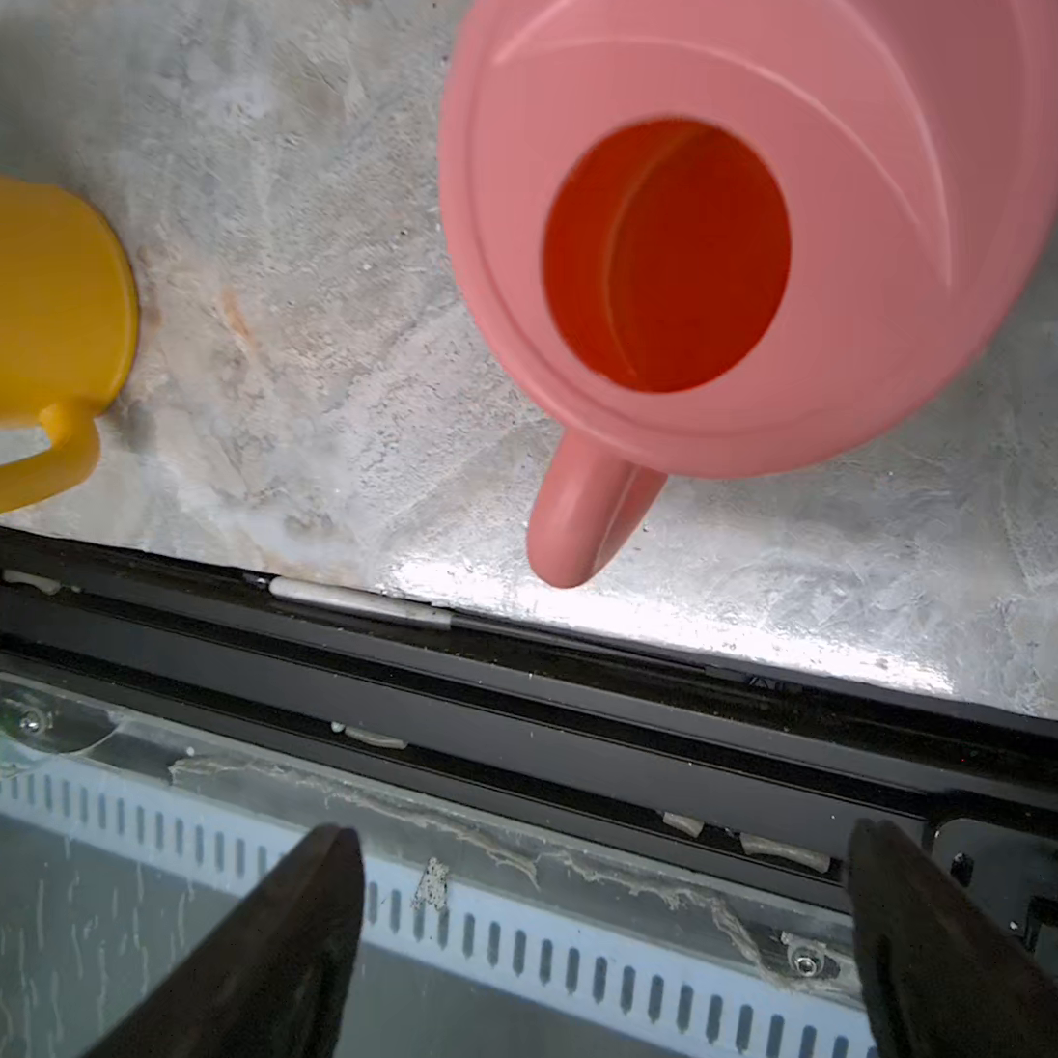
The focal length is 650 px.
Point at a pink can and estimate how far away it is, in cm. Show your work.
Position in the image: (759, 113)
Opposite edges: (450, 250), (1040, 250)
Apparent size = 1040 - 450 = 590 px
Physical size: about 8.8 cm
Depth = focal length * physical size / apparent size = 650 * 8.8 / 590 = 9.7 cm
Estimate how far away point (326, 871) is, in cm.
8.9
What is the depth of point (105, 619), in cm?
28.4
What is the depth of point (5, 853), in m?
0.319
